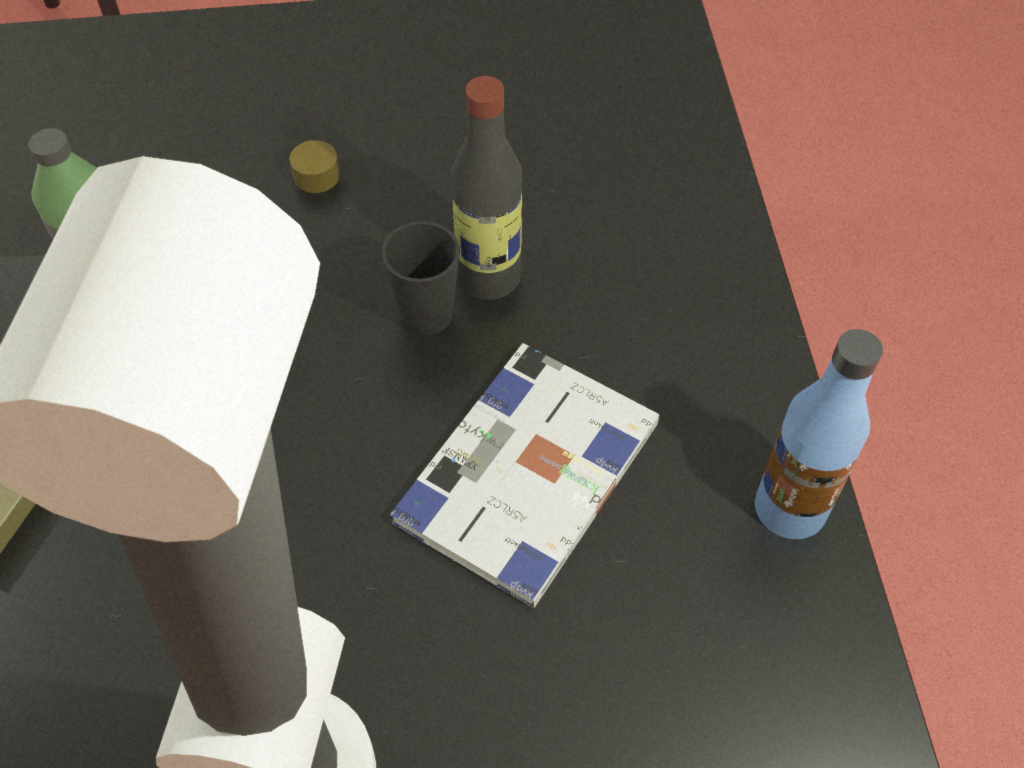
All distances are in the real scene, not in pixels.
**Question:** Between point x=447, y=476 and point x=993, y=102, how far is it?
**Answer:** Approximately 1.59 meters.

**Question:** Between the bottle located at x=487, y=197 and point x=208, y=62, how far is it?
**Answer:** Approximately 0.46 meters.

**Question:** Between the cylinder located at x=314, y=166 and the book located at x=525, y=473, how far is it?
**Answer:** Approximately 0.39 meters.

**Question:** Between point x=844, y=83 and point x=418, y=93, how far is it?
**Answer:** Approximately 1.18 meters.

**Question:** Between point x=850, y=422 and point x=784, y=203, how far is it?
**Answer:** Approximately 1.24 meters.

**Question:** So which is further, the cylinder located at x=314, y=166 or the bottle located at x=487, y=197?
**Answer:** The cylinder.

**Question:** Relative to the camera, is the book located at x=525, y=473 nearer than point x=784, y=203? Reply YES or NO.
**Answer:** YES.

